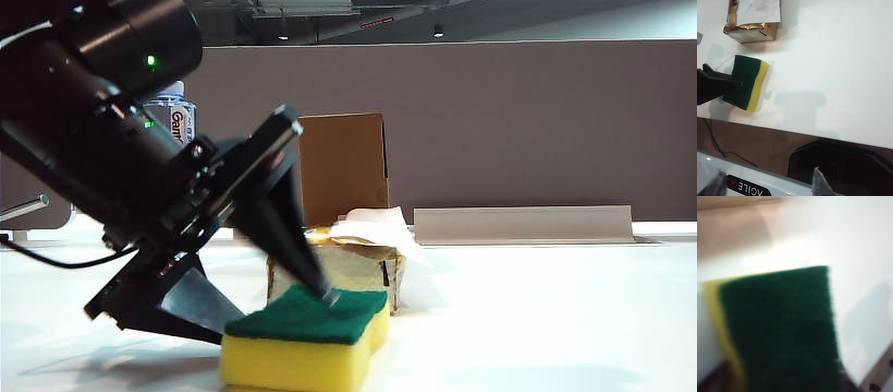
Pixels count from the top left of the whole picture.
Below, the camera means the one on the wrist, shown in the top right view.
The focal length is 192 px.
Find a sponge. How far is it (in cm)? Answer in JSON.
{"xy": [748, 83], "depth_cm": 37.4}
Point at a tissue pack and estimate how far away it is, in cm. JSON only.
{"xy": [752, 18], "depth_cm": 35.2}
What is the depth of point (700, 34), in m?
0.355
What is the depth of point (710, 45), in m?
0.500
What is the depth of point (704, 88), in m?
0.339
